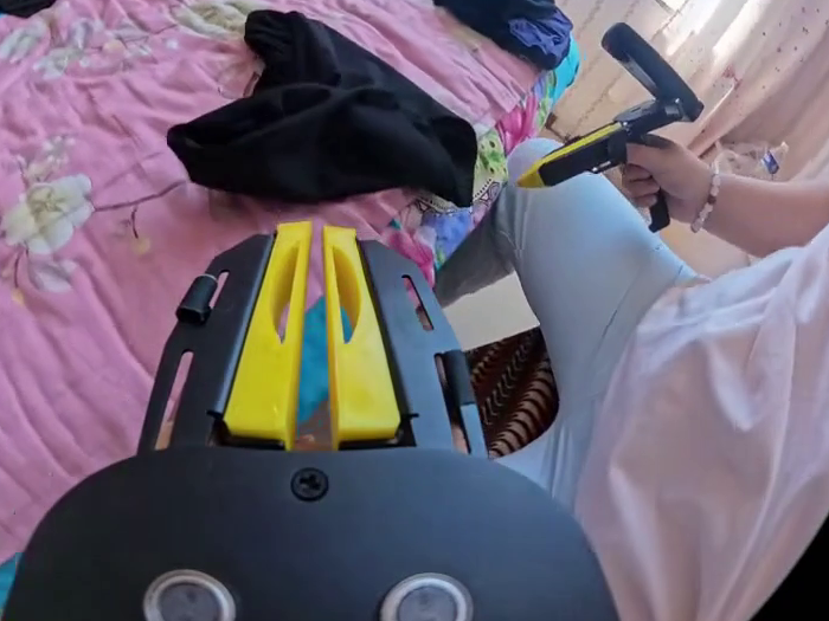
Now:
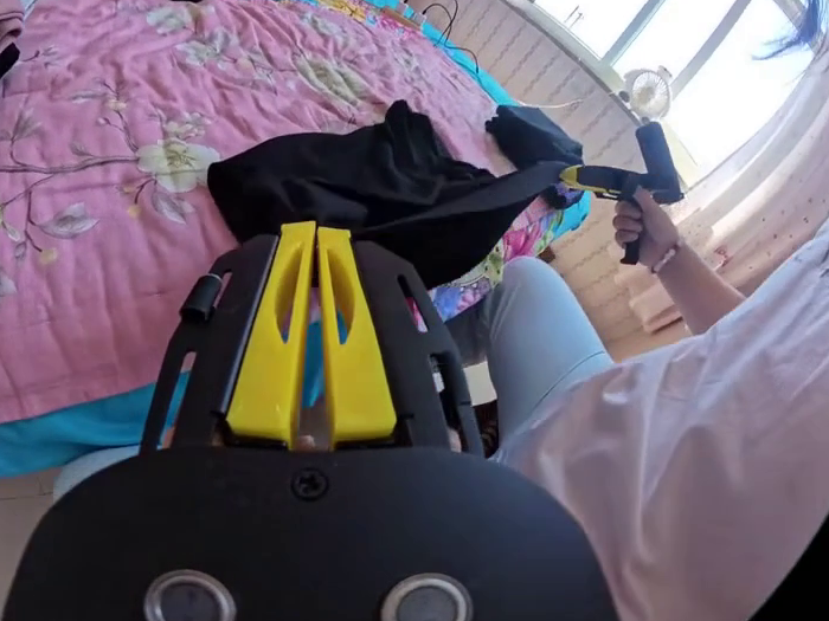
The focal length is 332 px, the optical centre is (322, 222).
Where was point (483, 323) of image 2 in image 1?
[503, 234]
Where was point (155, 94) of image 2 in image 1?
[13, 137]
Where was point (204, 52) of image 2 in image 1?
[64, 57]
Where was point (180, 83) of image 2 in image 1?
[38, 109]
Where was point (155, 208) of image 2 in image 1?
[35, 285]
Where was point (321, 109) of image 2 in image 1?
[215, 56]
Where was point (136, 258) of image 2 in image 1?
[35, 355]
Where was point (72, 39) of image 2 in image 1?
out of view
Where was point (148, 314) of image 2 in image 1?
[69, 417]
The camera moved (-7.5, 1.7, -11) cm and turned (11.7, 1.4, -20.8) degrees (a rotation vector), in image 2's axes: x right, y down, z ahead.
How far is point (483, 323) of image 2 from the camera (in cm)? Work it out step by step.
Same point in image 1: (503, 234)
Lens distortion: too large to triangulate
Estimated depth ≈ 52.4 cm
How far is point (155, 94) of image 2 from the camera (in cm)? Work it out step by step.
Same point in image 1: (13, 137)
Lens distortion: too large to triangulate
Estimated depth ≈ 38.1 cm
